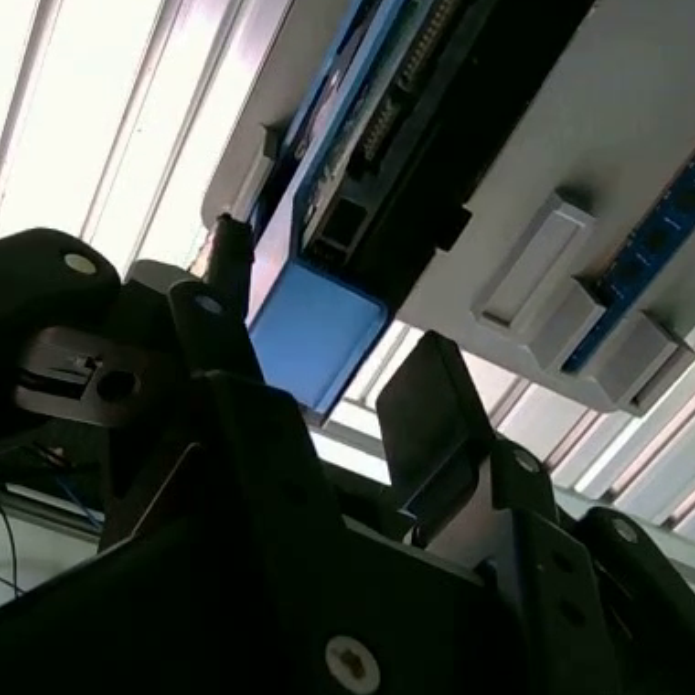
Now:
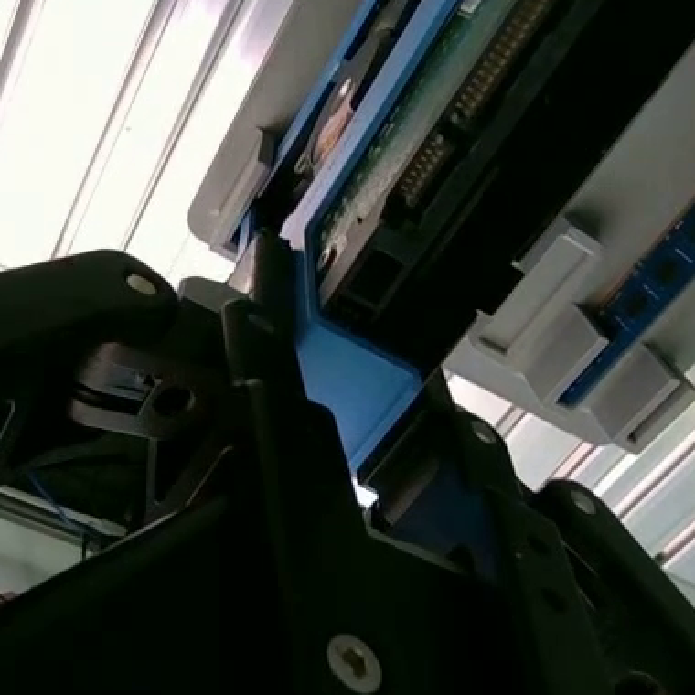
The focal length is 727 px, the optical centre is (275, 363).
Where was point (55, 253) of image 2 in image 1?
hidden
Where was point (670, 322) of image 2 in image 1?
[666, 289]
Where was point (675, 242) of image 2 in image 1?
[664, 211]
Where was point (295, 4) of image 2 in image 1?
[290, 5]
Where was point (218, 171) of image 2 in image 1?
[226, 165]
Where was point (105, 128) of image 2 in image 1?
[118, 131]
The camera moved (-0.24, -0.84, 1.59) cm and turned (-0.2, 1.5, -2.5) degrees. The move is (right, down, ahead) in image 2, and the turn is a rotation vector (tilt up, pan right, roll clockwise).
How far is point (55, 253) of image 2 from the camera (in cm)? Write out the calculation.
Match in image 1: hidden, so can't triangulate
Depth by eye ~ 27.9 cm
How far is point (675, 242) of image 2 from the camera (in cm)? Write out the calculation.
Match in image 1: (664, 211)
Lens distortion: small
Without the rotation = (664, 211) rotated by (0.2, -1.5, 2.5) degrees = (646, 227)
Shift in x = 646 - 675 = -29 px
Pixels from centre = 646 - 275 = 371 px
Depth = (focal length * move right - pixels from centre * move ahead) / shift = (727 * (-0.24) - 371 * 1.59) / (-29) = (-174.48 - 589.89) / (-29) = -764.37 / (-29) = 26.4 cm
